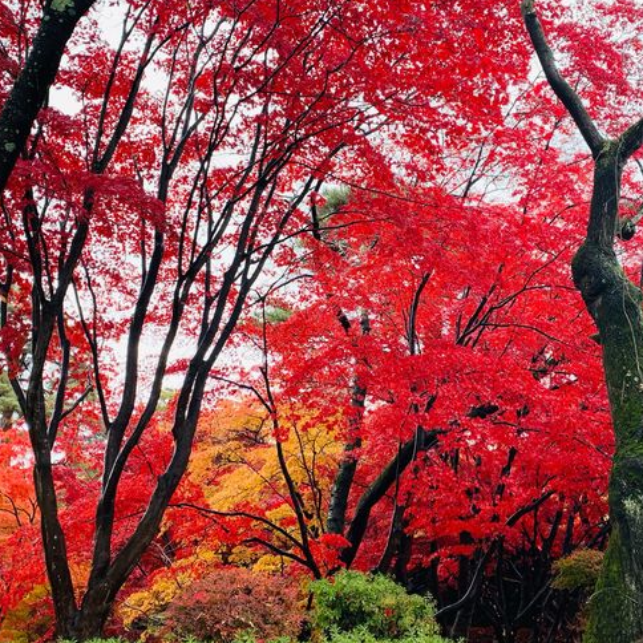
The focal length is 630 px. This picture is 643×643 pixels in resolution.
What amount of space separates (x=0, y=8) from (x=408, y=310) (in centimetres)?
664

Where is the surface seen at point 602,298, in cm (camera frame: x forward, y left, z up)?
(628, -287, 24)

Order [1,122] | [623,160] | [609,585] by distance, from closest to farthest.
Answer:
[1,122]
[609,585]
[623,160]

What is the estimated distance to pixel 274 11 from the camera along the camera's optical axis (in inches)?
259

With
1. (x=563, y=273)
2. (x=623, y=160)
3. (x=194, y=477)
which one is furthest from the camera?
(x=194, y=477)

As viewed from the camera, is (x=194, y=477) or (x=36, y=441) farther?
(x=194, y=477)

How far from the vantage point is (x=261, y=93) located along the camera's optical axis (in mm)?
7019

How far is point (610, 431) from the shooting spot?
7.70 metres

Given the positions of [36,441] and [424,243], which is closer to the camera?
[36,441]

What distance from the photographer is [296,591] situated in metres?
7.97

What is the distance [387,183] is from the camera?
859 cm

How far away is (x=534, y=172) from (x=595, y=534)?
6.96m

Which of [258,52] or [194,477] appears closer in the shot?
[258,52]

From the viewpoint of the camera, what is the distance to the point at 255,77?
7064mm

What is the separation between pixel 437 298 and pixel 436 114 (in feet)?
13.7

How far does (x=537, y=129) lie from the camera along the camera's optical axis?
9.88 metres

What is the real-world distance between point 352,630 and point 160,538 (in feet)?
25.0

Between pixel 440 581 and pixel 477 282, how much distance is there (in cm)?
687

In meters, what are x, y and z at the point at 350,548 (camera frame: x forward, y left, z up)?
(9.90, -0.46, -3.53)

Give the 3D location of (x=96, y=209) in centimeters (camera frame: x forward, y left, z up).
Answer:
(670, 236, 118)

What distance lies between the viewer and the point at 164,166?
23.4ft

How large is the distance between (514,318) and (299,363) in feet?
11.5

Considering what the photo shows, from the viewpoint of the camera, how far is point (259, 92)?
688cm
